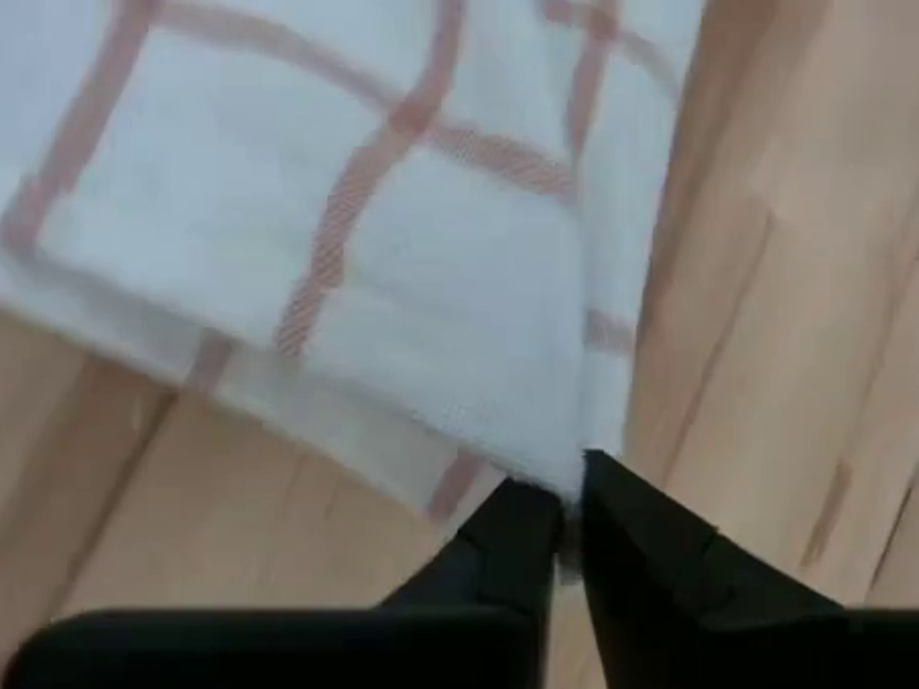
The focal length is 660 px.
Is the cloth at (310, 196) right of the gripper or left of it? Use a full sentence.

The cloth at (310, 196) lies to the gripper's left.

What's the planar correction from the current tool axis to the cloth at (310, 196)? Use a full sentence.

To center the cloth at (310, 196) on the tool axis, the gripper moves 5.1 cm left and 4.4 cm up.

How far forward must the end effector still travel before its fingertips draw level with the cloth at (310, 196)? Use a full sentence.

The forward distance from the fingertips along the gripper's axis to the cloth at (310, 196) is 3.9 cm.

